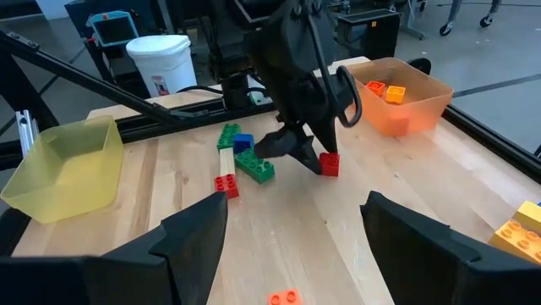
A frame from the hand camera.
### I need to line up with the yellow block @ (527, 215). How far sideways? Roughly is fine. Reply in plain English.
The lateral offset of the yellow block @ (527, 215) from the gripper fingertips is 11 inches right.

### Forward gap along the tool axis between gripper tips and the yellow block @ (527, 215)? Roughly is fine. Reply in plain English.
Projected onto the approach axis, the distance from the fingertips to the yellow block @ (527, 215) comes to 6 inches.

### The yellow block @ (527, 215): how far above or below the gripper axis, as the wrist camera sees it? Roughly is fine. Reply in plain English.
Looking through the wrist camera, the vertical separation between the gripper's forward line and the yellow block @ (527, 215) is 4 inches down.

